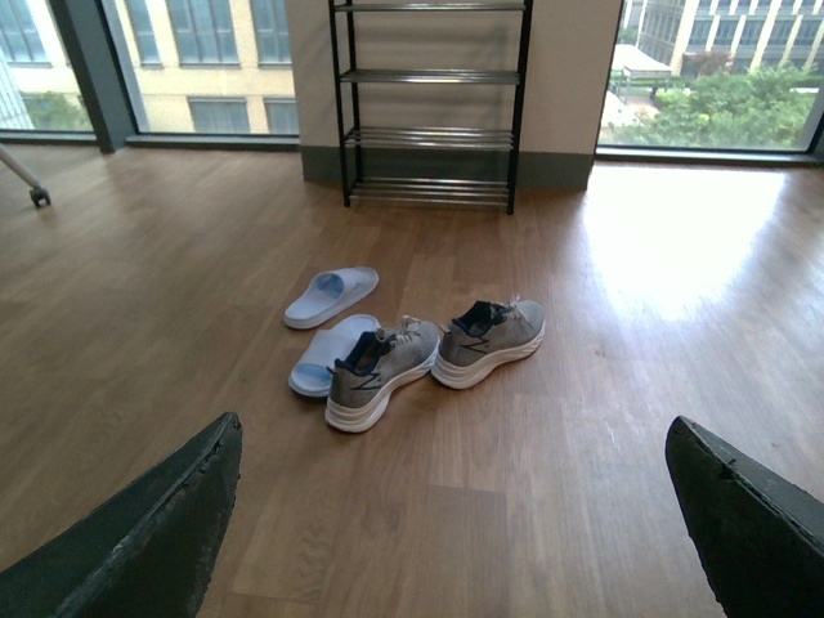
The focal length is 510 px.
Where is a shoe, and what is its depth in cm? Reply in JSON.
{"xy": [388, 359], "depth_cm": 79.4}
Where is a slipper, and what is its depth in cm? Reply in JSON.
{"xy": [332, 290], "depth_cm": 106.7}
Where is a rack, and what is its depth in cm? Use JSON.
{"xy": [358, 138], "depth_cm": 158.0}
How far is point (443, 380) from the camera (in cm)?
84.7
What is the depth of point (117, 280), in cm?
118.0
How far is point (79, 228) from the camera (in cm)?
141.9
